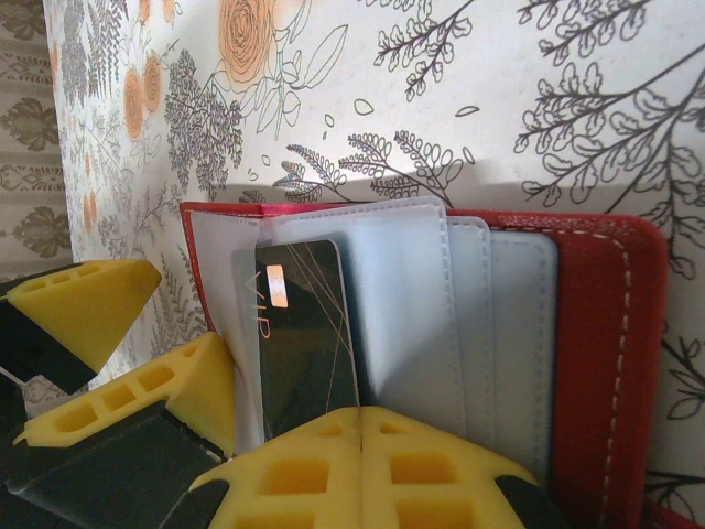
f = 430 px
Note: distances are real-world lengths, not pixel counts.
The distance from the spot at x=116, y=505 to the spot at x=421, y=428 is 9 centimetres.
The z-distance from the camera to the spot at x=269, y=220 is 12 centimetres.
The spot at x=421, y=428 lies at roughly 8 centimetres from the camera.
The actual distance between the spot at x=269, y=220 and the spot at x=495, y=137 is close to 7 centimetres.
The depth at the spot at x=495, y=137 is 7 centimetres.
